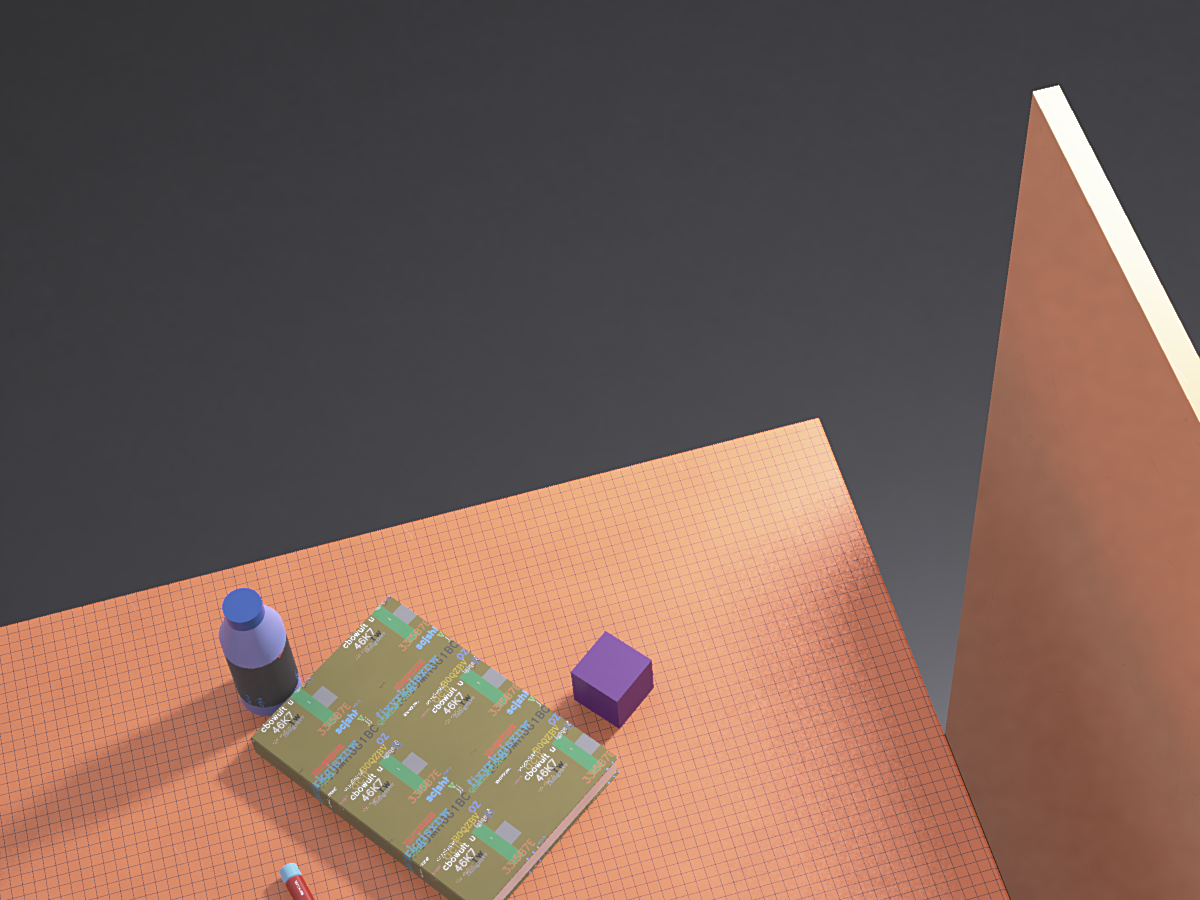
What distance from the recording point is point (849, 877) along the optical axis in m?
1.821

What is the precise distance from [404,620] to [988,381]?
1.151m

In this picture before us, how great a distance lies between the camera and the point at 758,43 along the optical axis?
10.523 ft

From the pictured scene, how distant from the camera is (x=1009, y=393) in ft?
6.761

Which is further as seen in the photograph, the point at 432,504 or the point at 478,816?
the point at 432,504

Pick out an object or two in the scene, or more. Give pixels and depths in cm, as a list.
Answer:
- bottle [257, 652]: 184.5 cm

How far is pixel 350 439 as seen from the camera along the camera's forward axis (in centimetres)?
288.9

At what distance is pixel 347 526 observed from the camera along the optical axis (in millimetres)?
2821

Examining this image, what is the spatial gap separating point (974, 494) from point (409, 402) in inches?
26.36

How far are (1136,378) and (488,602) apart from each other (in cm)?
55.0

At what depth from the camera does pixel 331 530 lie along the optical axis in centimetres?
281.9

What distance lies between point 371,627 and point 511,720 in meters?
0.141

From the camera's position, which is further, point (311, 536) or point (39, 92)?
point (39, 92)

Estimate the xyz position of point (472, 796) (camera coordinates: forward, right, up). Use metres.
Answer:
(1.847, -0.096, -0.260)

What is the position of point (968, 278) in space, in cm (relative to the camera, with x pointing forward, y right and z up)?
(297.5, 44.5, 20.7)

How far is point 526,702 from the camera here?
1889mm

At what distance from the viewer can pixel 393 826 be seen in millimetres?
1836

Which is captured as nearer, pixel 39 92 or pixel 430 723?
pixel 430 723
